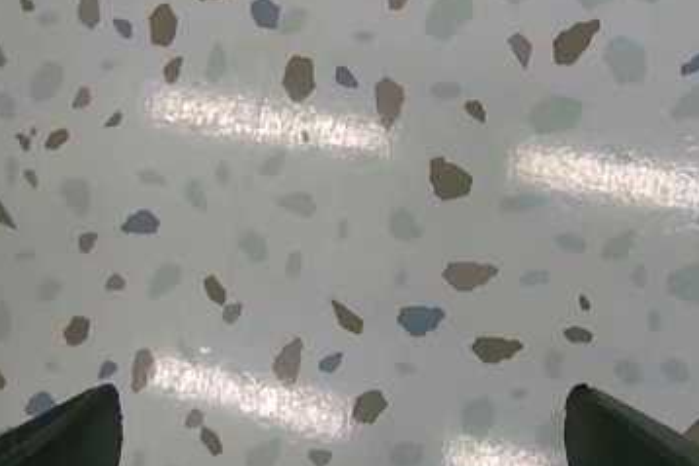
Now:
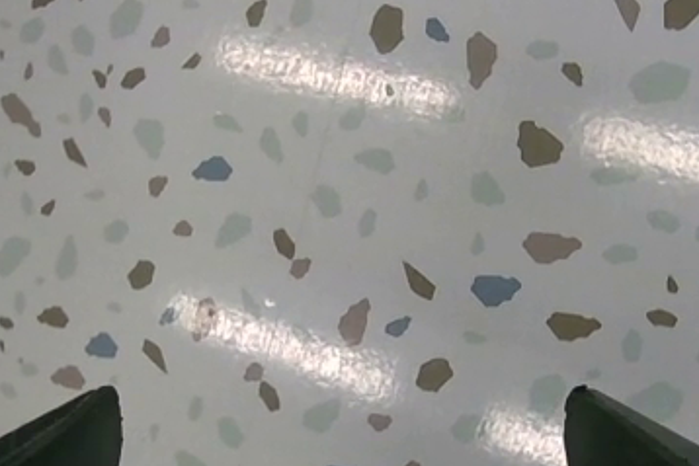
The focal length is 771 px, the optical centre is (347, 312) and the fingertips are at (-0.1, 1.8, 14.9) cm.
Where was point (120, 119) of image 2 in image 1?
[46, 180]
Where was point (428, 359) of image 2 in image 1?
[362, 392]
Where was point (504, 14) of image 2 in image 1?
[408, 59]
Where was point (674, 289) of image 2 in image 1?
[586, 306]
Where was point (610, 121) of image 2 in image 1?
[513, 153]
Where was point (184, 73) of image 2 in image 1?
[106, 131]
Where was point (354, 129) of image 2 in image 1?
[275, 175]
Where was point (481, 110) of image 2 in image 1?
[393, 149]
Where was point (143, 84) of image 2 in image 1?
[67, 145]
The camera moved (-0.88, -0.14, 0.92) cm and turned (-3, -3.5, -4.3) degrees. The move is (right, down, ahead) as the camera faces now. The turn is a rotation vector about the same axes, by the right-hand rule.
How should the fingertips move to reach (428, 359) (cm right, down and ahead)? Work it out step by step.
In image 1: (362, 392)
Lens distortion: small
Corrected for the turn = (362, 392) rotated by (3, 3.5, 4.3) degrees = (405, 354)
Parallax in x = 405 - 428 = -23 px
Pixels from centre = 405 - 347 = 58 px
Depth = (focal length * move right - pixels from centre * move ahead) / parallax = (771 * (-0.88) - 58 * 0.92) / (-23) = (-678.48 - 53.36) / (-23) = -731.84 / (-23) = 31.8 cm
Right of the camera = (x - centre x) * depth / focal length = (428 - 347) * 31.8 / 771 = 3.3 cm
Down from the camera = (y - centre y) * depth / focal length = (359 - 312) * 31.8 / 771 = 1.9 cm
From the fingertips = (right, down, depth) - fingertips = (3.3, 1.9, 31.8) - (-0.1, 1.8, 14.9) = (3.4, 0.1, 16.9) cm
Between the fingers? no
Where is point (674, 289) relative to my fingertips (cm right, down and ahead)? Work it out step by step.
In image 1: (586, 306)
Lens distortion: small
Corrected for the turn = (586, 306) rotated by (3, 3.5, 4.3) degrees = (640, 285)
Parallax in x = 640 - 674 = -34 px
Pixels from centre = 640 - 347 = 293 px
Depth = (focal length * move right - pixels from centre * move ahead) / parallax = (771 * (-0.88) - 293 * 0.92) / (-34) = (-678.48 - 269.56) / (-34) = -948.04 / (-34) = 27.9 cm
Right of the camera = (x - centre x) * depth / focal length = (674 - 347) * 27.9 / 771 = 11.8 cm
Down from the camera = (y - centre y) * depth / focal length = (289 - 312) * 27.9 / 771 = -0.8 cm
From the fingertips = (right, down, depth) - fingertips = (11.8, -0.8, 27.9) - (-0.1, 1.8, 14.9) = (11.9, -2.6, 13.0) cm
Between the fingers? no
